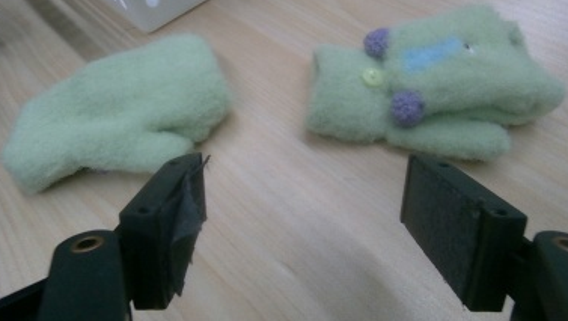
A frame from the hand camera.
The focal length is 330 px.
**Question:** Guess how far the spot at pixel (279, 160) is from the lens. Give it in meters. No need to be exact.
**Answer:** 0.16 m.

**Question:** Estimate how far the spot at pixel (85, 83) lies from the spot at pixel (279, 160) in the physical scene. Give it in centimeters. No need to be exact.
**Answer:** 11 cm.

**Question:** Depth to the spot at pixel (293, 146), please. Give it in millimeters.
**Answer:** 165 mm.

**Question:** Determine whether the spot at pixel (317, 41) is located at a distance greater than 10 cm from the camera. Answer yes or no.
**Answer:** Yes.

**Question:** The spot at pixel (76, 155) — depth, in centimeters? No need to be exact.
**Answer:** 15 cm.

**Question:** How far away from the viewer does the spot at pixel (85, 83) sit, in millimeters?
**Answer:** 161 mm.

